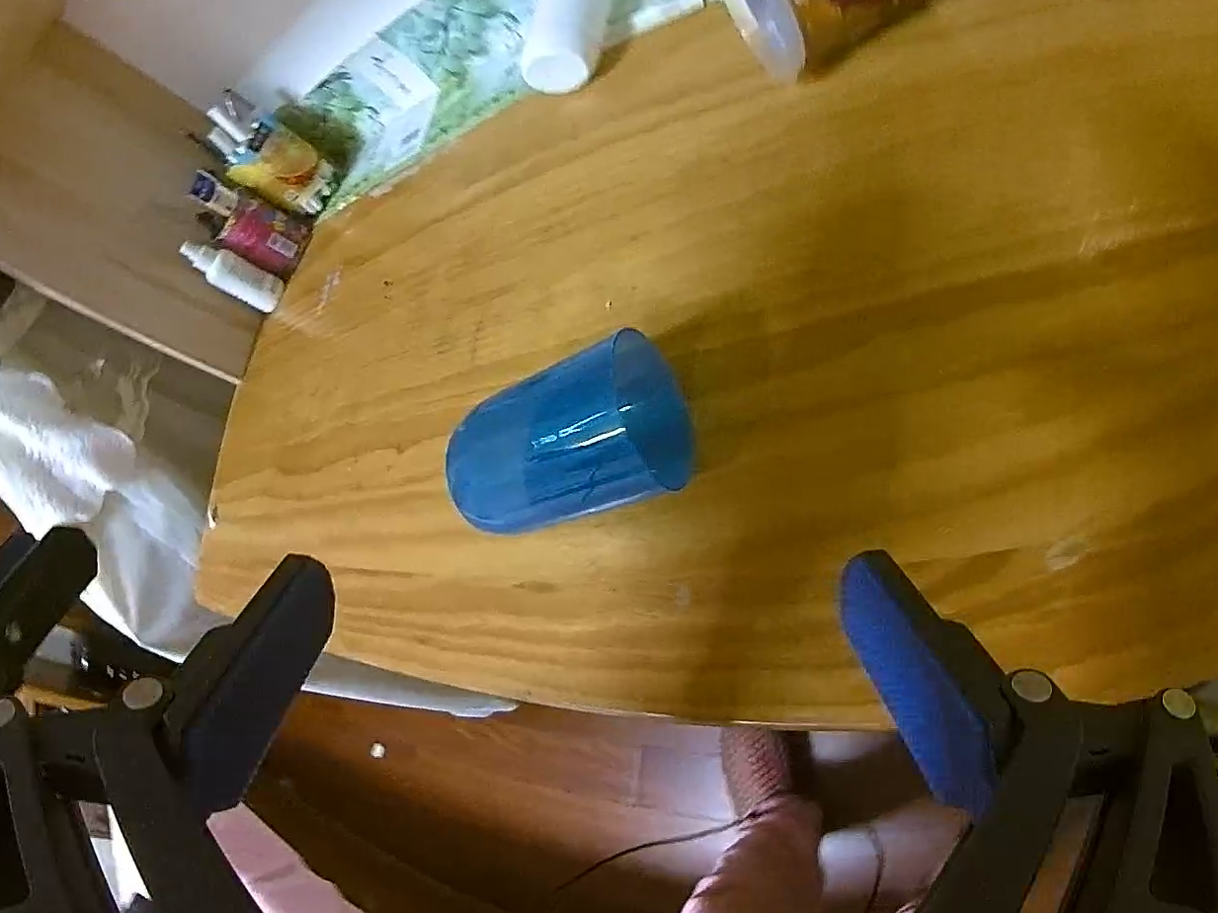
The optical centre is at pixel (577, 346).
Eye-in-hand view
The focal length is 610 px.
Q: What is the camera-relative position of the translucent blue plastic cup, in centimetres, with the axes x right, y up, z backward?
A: -0.7, -2.2, -23.8
